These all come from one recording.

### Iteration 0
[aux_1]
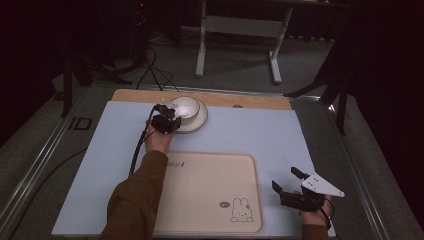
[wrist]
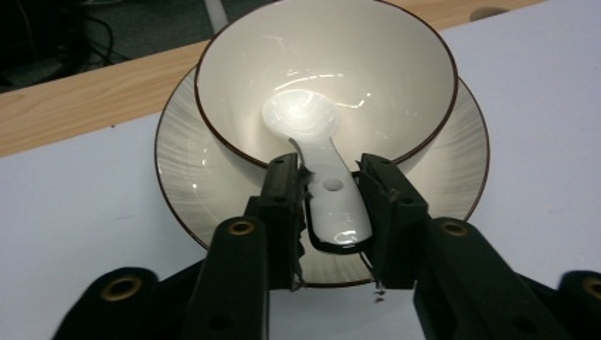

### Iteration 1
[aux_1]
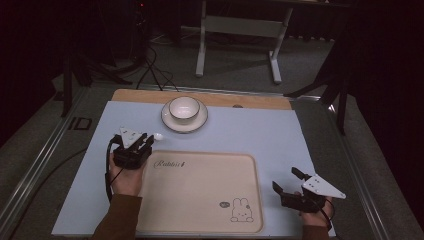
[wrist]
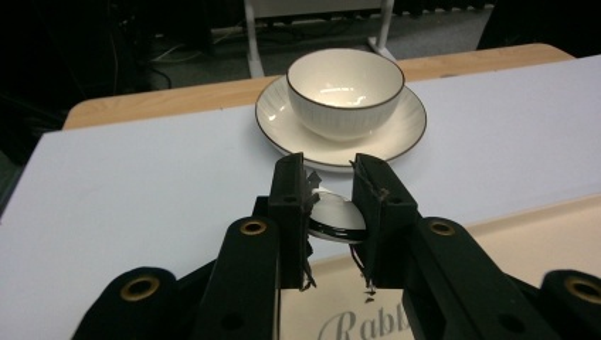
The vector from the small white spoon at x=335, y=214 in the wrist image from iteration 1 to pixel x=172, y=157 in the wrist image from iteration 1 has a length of 272 mm.
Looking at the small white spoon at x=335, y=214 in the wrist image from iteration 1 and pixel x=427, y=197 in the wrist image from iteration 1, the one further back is pixel x=427, y=197 in the wrist image from iteration 1.
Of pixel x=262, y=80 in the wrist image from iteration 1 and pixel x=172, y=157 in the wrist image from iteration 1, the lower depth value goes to pixel x=172, y=157 in the wrist image from iteration 1.
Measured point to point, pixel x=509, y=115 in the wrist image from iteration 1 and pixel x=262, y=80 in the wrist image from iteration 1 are 334 mm apart.
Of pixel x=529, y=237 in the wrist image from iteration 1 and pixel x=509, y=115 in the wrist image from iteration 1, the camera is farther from pixel x=509, y=115 in the wrist image from iteration 1.
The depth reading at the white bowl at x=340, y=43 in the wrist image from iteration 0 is 172 mm.
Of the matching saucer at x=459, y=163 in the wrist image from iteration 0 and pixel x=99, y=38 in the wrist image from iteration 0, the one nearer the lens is the matching saucer at x=459, y=163 in the wrist image from iteration 0.
